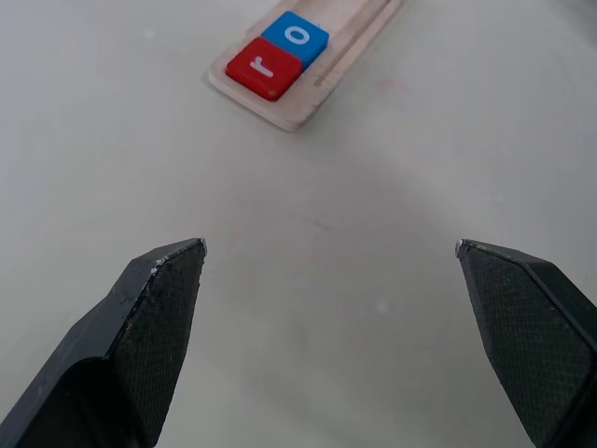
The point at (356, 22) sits 230 mm from the camera.
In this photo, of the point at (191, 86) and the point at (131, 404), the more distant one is the point at (191, 86).
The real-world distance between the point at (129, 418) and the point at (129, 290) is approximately 22 mm.
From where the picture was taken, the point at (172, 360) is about 76 mm away.
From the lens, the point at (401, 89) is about 212 mm away.
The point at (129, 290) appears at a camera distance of 66 mm.
